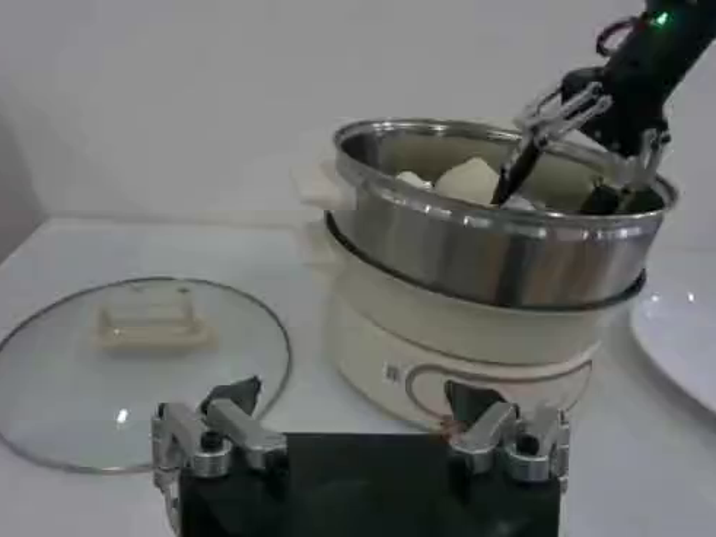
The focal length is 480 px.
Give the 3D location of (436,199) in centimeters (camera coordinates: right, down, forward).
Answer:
(5.2, -4.6, 32.5)

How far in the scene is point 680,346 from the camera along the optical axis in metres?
0.586

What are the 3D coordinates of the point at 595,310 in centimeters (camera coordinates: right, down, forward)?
(17.3, 3.0, 35.9)

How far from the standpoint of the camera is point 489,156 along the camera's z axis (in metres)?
0.545

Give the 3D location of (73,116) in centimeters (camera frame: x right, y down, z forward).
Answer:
(-40.6, -21.8, 66.2)

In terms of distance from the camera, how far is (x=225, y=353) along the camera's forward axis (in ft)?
1.628

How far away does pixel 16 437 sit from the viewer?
0.375 m

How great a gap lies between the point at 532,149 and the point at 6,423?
47.4cm

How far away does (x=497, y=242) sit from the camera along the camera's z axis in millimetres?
323

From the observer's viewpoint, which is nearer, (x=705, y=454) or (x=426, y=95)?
(x=705, y=454)

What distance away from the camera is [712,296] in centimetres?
69.8

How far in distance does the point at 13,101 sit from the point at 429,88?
58.7 cm

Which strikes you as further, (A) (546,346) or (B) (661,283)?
(B) (661,283)

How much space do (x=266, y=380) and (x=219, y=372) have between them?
0.156 ft

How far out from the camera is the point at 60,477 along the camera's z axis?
35.3cm

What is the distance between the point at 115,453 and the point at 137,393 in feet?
0.217

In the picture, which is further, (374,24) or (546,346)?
(374,24)

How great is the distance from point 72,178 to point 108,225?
0.088 m

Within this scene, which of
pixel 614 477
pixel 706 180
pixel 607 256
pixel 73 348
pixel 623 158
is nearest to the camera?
pixel 607 256

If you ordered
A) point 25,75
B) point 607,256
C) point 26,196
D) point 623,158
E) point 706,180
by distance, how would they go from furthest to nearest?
point 706,180
point 26,196
point 25,75
point 623,158
point 607,256

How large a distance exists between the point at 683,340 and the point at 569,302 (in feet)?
1.153

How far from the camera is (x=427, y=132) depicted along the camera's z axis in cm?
53.5

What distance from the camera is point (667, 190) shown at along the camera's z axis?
1.315ft
